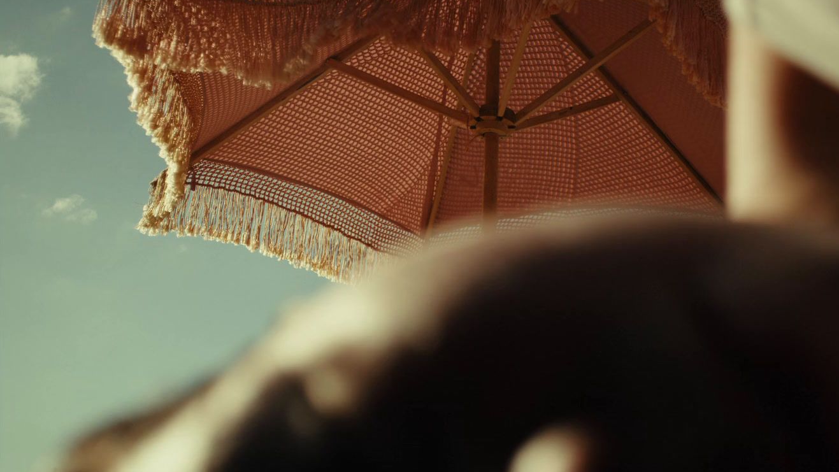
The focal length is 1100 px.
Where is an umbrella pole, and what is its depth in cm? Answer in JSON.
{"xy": [490, 136], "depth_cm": 320.6}
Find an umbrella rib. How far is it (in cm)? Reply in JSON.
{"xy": [635, 107], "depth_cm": 367.1}
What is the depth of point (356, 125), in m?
3.75
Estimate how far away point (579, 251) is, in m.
1.20
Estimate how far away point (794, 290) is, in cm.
119.3
